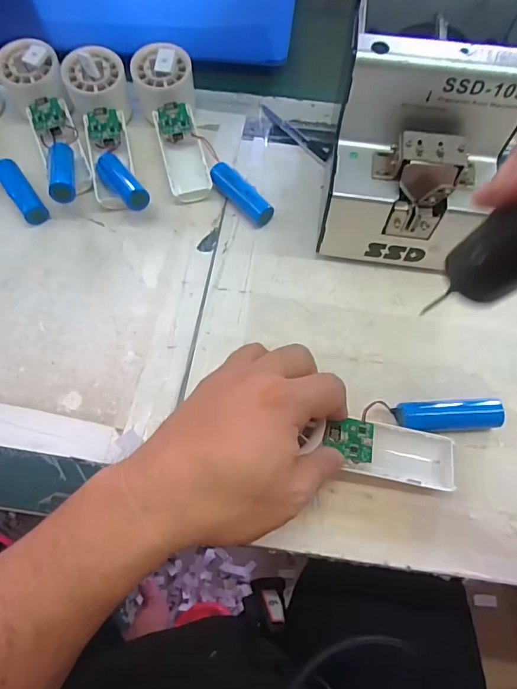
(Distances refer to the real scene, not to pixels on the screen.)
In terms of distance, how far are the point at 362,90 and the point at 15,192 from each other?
1.017 ft

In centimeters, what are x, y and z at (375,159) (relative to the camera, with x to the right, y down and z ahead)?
(8.9, -13.9, 32.9)

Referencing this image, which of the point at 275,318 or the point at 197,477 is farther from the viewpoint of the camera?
the point at 275,318

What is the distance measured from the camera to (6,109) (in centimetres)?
46.2

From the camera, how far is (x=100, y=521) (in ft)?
0.67

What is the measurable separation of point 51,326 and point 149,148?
210 millimetres

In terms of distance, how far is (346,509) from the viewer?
0.30 meters

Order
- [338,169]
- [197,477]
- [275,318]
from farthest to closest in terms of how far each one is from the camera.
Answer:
[275,318], [338,169], [197,477]

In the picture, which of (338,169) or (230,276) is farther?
(230,276)

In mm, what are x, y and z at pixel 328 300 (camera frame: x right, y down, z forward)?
(60, -38, 374)

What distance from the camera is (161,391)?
34.0 centimetres

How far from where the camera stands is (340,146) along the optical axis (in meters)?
0.34

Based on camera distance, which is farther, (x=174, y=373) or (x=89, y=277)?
(x=89, y=277)

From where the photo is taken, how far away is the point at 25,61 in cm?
40.6

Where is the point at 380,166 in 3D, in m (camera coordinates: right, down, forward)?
(0.090, -0.132, 0.323)

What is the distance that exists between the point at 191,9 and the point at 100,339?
343 mm

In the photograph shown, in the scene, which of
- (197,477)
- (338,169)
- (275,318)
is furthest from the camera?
(275,318)

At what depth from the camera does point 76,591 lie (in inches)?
7.72

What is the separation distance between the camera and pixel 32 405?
332 mm

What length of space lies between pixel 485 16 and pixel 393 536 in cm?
38.0

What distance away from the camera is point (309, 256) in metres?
0.39

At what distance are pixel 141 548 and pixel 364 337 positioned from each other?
232mm

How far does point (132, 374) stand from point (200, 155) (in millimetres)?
221
